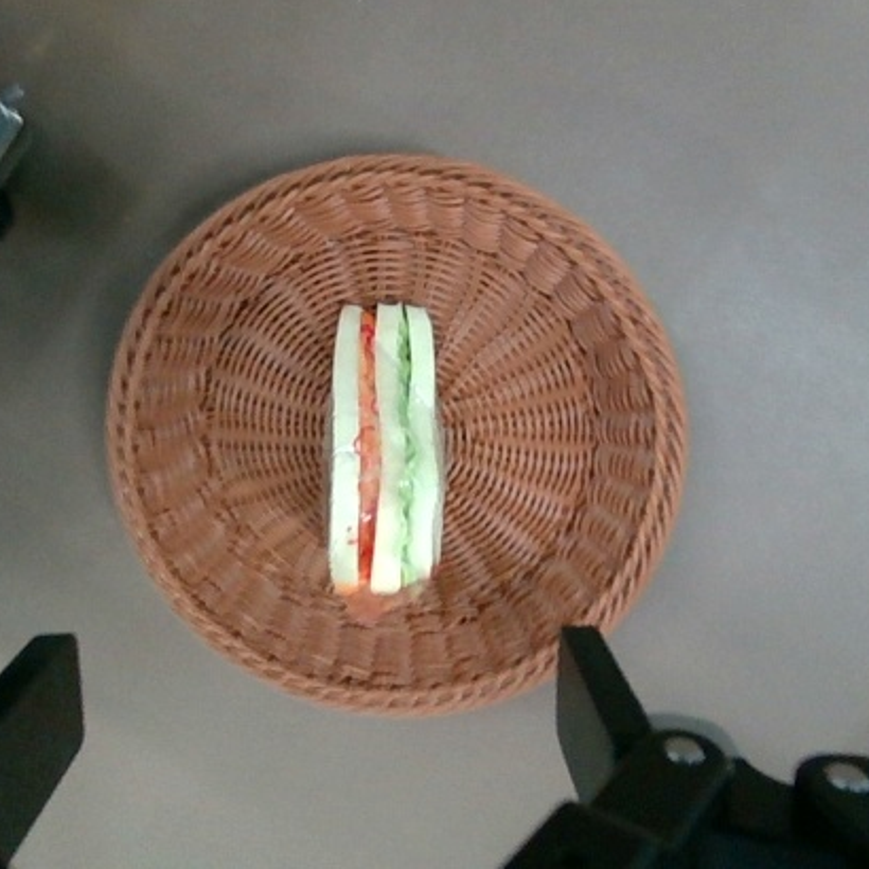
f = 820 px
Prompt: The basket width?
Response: roughly 29.4 cm

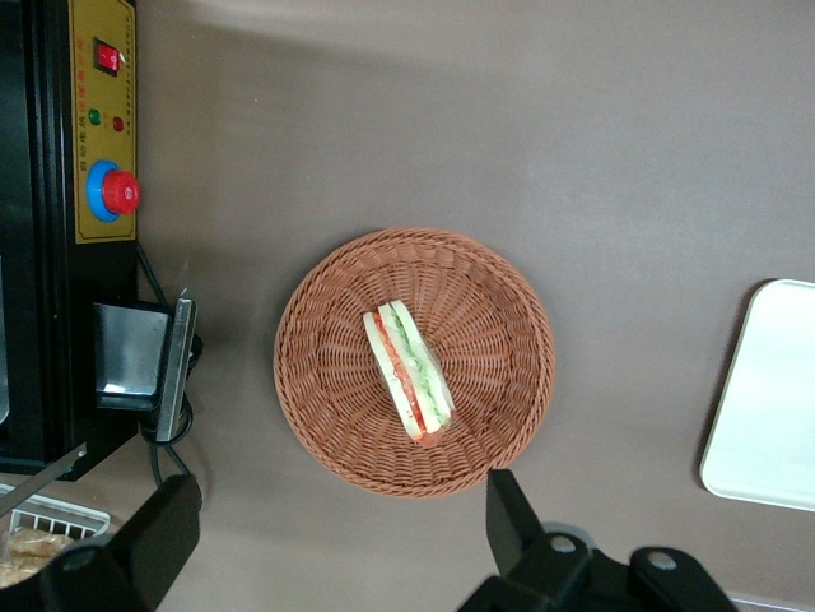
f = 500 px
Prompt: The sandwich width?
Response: roughly 5.5 cm

